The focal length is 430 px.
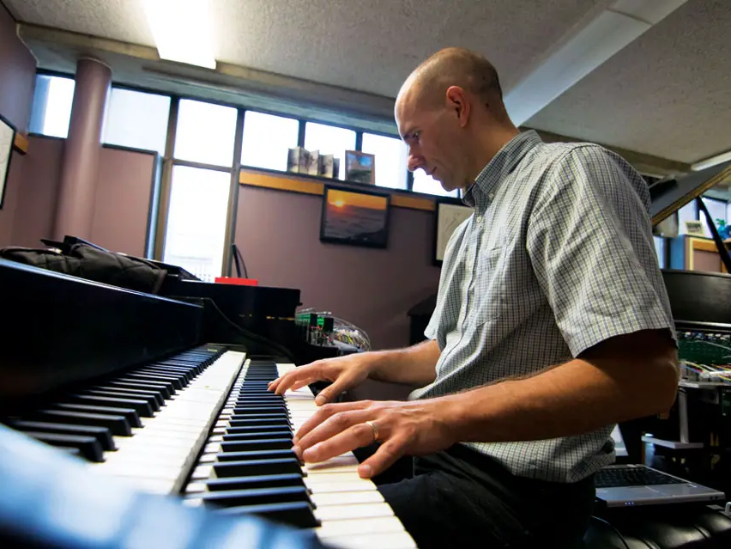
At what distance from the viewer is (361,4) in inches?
100.0

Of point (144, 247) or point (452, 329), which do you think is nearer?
point (452, 329)

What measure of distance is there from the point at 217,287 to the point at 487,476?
1378 mm

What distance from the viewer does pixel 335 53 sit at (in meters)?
3.06

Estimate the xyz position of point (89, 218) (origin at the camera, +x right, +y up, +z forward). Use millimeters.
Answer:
(-2016, 408, 3207)

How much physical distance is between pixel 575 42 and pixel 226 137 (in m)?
2.78

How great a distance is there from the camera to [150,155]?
338 centimetres

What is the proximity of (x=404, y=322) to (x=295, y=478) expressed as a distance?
342 cm

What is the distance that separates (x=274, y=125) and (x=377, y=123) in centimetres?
94

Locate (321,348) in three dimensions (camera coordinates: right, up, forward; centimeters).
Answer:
(-18, -30, 177)

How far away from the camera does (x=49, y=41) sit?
2.97 m

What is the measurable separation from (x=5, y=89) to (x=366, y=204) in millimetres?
2595

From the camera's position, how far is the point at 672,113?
3.53 m

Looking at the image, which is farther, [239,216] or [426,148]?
[239,216]

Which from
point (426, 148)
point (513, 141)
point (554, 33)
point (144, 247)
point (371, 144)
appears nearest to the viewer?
point (513, 141)

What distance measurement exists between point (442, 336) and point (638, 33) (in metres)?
2.69

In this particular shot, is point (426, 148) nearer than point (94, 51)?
Yes

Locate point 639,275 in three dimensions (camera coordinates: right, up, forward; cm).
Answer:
(41, 0, 63)

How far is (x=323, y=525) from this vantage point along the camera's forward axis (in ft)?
1.21

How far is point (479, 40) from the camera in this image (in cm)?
282

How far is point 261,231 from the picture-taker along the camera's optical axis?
11.7 ft

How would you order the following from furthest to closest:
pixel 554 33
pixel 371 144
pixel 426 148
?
pixel 371 144 > pixel 554 33 > pixel 426 148

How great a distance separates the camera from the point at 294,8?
2609 mm
